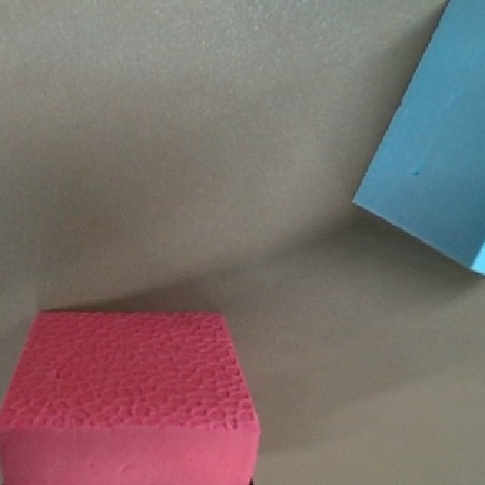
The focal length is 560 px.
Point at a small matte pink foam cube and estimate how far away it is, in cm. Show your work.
Position in the image: (128, 427)
Edge pixels: (2, 466), (255, 460)
Size in pixels = sqrt((255 - 2)^2 + (466 - 460)^2) = 253 px
Actual size: about 5.8 cm
Distance from the camera = focal length * actual size / size in pixels = 560 * 5.8 / 253 = 12.8 cm
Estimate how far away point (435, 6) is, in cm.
14.7
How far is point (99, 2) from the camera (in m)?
0.142
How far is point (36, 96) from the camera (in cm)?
15.0
